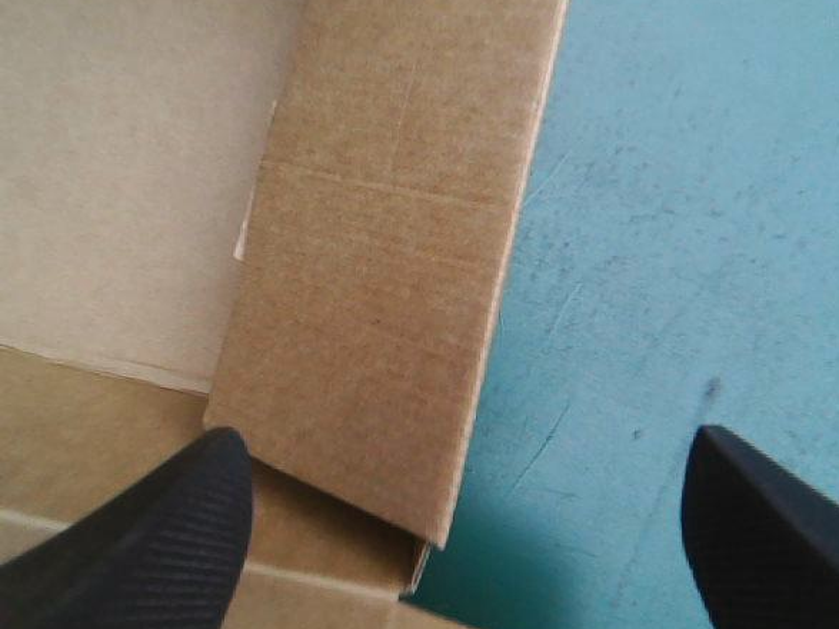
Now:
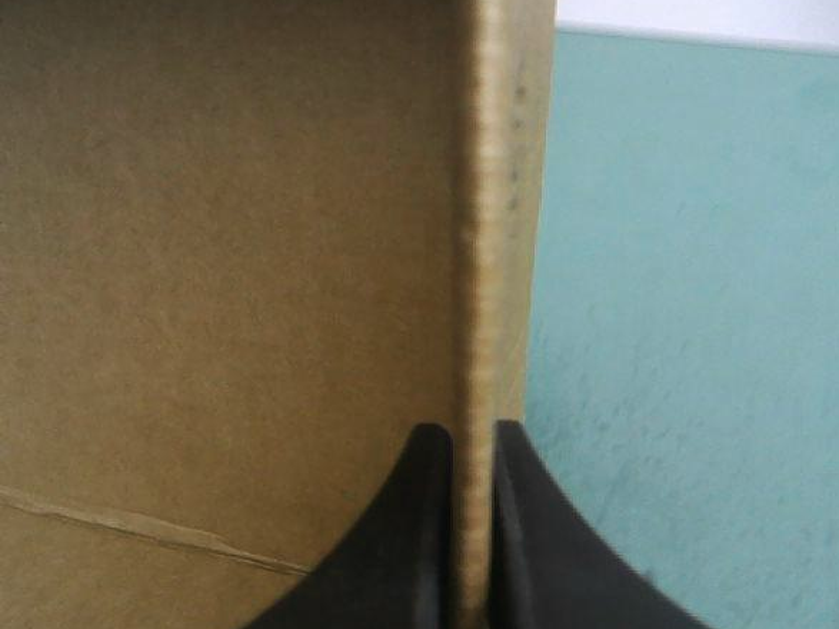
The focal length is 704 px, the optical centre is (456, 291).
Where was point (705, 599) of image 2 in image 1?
[765, 415]
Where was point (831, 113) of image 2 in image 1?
out of view
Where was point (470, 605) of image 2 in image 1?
moved
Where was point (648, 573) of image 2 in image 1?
[712, 377]
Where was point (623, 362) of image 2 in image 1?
[753, 138]
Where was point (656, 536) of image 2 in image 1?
[733, 341]
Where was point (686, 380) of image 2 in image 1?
[819, 178]
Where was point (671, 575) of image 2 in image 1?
[736, 383]
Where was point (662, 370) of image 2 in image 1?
[795, 159]
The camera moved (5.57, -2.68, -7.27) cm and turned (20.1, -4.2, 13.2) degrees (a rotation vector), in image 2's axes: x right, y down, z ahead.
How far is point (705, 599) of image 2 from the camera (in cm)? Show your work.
In image 1: (765, 415)
Lens distortion: small
Without the rotation = (765, 415) rotated by (-20.1, 4.2, -13.2) degrees = (925, 609)
Parallax in x = 925 − 705 = 220 px
Pixels from centre = 925 − 456 = 469 px
Depth = (focal length × move right − pixels from centre × move ahead) ÷ parallax = (704 × 5.57 − 469 × (-7.27)) ÷ 220 = (3921.28 − (-3409.63)) ÷ 220 = 7330.91 ÷ 220 = 33.3 cm
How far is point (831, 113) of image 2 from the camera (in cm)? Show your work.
In image 1: out of view, so can't triangulate
Estimated depth ≈ 44.1 cm
